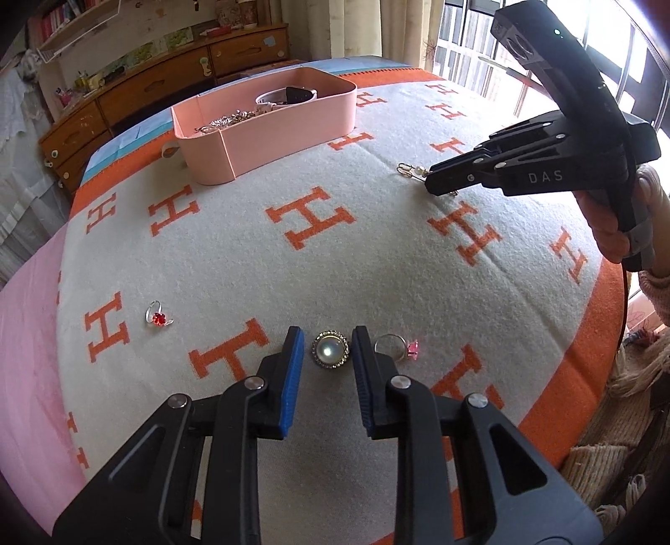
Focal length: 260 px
Please identify which of the H-patterned blanket at (x=377, y=260) and the pink tray at (x=293, y=118) is nearest the camera.

the H-patterned blanket

Is the separation between the point at (x=196, y=120) and the camera under 440 millimeters?

yes

I'm trying to tell which is farther from the camera, the round pearl brooch at (x=330, y=350) or the charm at (x=408, y=170).

the charm

Checking: how far is the point at (x=224, y=218) from my camera right now? No need to be exact.

179 millimeters

Depth of the point at (x=476, y=219) from the viewer? No need to be exact.

173 millimeters

Depth estimate for the point at (x=400, y=110), please. No need to be exact.

274 millimeters

Where along the depth axis is the point at (x=417, y=412), counting from the camera? No need to be exact.

63 millimeters

